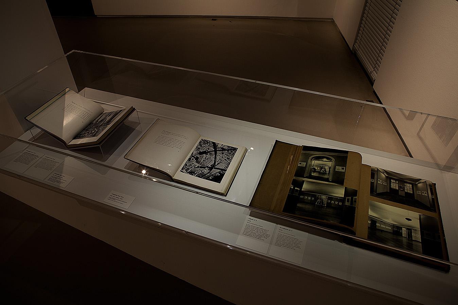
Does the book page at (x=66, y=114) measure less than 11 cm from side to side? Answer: No
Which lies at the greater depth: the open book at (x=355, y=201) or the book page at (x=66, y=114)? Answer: The book page
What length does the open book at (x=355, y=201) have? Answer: 56.4 cm
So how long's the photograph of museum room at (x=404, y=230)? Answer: 21.1 cm
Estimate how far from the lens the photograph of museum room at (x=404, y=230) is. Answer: 111.1 cm
